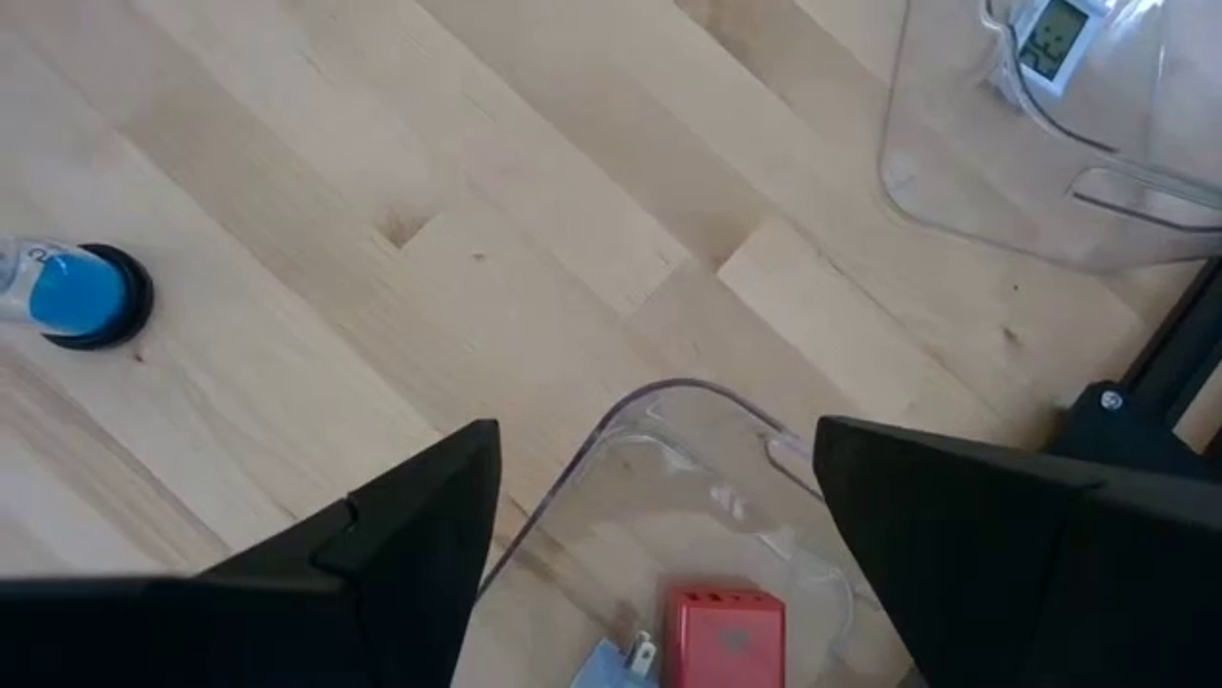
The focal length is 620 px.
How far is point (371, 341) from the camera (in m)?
0.28
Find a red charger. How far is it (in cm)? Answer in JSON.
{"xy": [722, 652], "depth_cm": 25.2}
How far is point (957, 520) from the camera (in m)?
0.07
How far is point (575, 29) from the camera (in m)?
0.31
